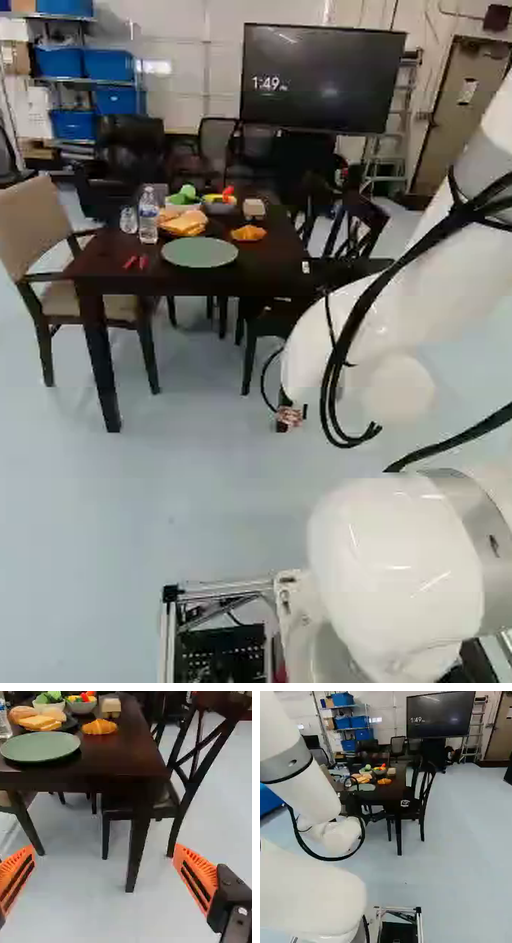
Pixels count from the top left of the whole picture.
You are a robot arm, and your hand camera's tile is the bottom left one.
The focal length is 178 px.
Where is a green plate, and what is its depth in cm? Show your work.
Pixel: (40, 747)
Edges: (1, 747), (78, 747)
Apparent size = 78 - 1 = 77 px
Physical size ~ 23.8 cm
Depth = focal length * physical size / apparent size = 178 * 23.8 / 77 = 55.0 cm
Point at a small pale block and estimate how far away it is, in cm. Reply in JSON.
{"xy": [111, 707], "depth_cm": 83.5}
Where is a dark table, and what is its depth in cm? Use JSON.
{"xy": [111, 765], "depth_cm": 49.6}
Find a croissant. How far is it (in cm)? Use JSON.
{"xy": [99, 727], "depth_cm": 67.2}
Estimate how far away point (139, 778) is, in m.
0.465
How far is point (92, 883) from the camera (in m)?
0.940
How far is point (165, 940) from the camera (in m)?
0.755
